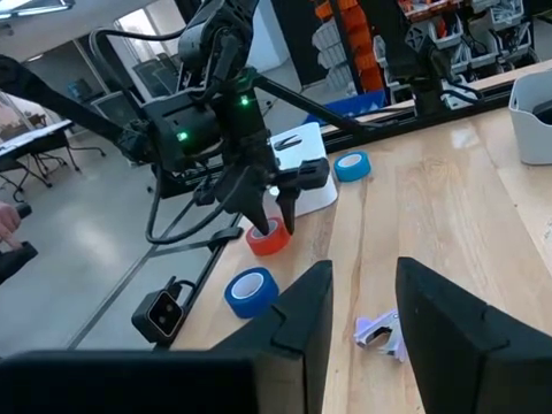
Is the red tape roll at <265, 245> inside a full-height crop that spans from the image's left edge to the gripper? yes
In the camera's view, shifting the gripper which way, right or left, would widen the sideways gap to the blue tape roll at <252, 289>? right
